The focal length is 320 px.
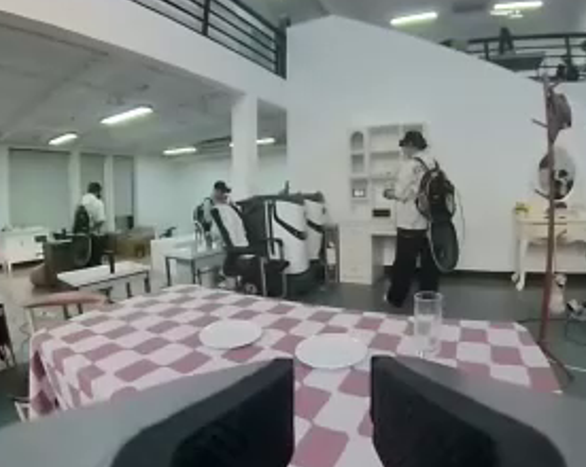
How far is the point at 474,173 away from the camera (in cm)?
338.1

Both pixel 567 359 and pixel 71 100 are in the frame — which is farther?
pixel 71 100

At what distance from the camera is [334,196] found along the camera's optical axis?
4212 mm

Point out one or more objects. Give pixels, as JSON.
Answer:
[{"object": "clear cup", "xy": [425, 325]}]

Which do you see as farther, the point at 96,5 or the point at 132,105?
the point at 132,105

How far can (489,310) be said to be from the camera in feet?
8.319

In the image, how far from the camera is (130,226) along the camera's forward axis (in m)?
6.168

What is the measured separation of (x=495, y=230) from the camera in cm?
334.9

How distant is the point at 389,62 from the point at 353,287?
287.6 cm

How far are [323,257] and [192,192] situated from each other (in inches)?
153.26

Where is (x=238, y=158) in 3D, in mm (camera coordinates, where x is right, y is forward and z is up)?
(-675, 3867, 920)

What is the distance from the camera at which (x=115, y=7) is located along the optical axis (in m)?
2.161

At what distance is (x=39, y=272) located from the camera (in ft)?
15.048

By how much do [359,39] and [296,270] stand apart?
10.389ft

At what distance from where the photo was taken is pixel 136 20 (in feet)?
7.722

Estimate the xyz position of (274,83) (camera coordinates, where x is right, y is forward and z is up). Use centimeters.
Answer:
(-28.3, 422.0, 209.5)

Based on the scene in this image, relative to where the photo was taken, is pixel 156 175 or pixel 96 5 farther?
pixel 156 175

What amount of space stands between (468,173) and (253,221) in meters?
2.545
